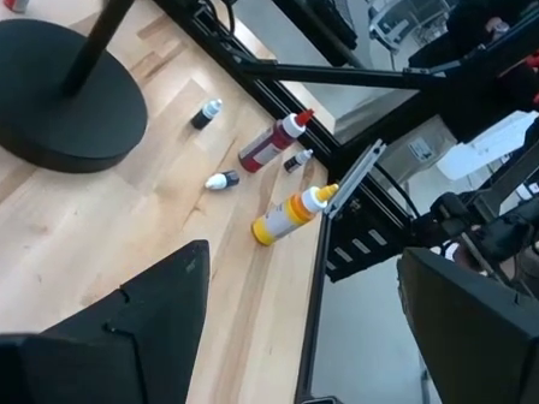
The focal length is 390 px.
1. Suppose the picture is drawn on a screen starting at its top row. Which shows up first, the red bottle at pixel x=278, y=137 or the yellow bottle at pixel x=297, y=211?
the red bottle
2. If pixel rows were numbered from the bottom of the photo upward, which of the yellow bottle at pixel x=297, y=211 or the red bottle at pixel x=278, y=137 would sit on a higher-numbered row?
the red bottle
